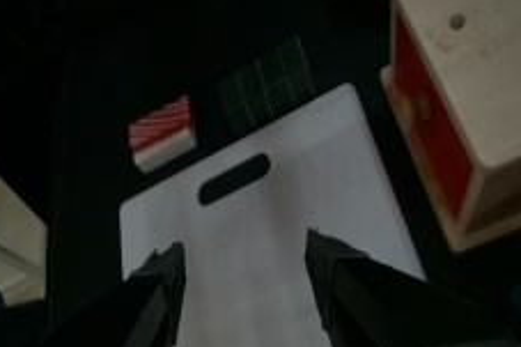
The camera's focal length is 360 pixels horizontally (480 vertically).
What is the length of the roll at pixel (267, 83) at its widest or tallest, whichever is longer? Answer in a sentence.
The longest measurement of the roll at pixel (267, 83) is around 9.3 centimetres.

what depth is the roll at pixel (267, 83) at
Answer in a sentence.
The camera is separated from the roll at pixel (267, 83) by 37.3 centimetres.

